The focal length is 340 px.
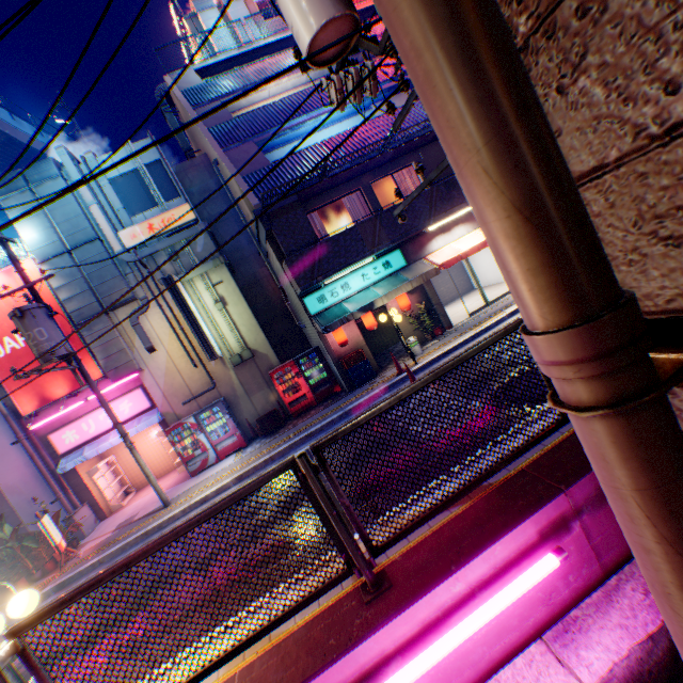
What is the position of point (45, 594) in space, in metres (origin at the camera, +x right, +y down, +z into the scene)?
(-8.31, 7.11, 9.58)

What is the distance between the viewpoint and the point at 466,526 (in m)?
2.96

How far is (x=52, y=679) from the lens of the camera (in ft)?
8.28

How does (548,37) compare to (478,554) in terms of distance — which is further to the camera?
(478,554)

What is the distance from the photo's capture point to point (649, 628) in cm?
237

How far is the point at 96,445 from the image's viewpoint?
43.7 feet

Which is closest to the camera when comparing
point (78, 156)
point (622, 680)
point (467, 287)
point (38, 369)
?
point (622, 680)

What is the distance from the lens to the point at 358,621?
2.62 metres

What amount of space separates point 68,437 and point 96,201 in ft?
30.1

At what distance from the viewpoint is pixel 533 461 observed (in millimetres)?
3293

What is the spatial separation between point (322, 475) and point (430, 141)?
13458mm

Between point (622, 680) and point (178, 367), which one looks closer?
point (622, 680)

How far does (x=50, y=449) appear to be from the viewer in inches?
523

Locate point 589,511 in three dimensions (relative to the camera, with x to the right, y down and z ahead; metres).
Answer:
(2.09, 1.44, 2.88)

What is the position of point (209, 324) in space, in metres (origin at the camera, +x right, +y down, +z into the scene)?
(-5.39, -0.68, 13.95)

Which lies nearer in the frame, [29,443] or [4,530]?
[4,530]

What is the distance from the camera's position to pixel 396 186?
46.0 ft

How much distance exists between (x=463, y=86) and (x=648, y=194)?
515mm

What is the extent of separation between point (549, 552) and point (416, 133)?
13.9 meters

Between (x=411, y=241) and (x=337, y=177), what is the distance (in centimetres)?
378

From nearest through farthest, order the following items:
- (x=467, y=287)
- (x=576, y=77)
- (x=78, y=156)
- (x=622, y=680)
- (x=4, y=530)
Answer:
(x=576, y=77)
(x=622, y=680)
(x=4, y=530)
(x=467, y=287)
(x=78, y=156)

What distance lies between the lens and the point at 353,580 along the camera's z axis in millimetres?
4414

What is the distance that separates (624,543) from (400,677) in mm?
2211
